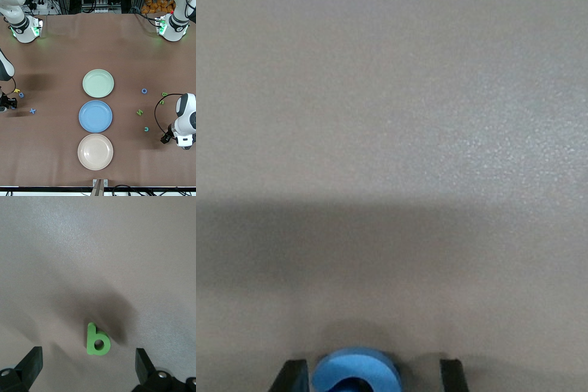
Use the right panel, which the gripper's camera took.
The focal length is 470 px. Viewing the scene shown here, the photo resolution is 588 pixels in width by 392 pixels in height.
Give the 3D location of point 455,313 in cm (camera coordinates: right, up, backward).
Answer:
(2.2, -4.0, -15.6)

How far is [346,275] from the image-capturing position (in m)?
0.158

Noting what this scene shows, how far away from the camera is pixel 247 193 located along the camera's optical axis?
0.160 m

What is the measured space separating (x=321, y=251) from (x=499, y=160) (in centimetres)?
6.8

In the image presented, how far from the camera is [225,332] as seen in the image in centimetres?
16.1

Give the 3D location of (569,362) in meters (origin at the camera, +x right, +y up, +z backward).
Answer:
(0.061, -0.057, -0.154)

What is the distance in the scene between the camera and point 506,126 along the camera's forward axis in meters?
0.154

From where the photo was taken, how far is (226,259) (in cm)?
16.1

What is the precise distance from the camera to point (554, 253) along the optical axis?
154 mm

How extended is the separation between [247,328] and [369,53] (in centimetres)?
10.3

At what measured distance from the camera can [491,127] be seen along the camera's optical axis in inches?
6.09

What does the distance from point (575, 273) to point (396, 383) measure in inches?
2.75

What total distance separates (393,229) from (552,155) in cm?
5.9

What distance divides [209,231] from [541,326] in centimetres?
11.8

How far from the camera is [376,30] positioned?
15.6cm

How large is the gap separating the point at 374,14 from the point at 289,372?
0.120m

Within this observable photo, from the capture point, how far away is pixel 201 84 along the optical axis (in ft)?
0.526

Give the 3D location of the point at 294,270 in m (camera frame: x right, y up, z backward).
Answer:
(-0.034, -0.026, -0.159)
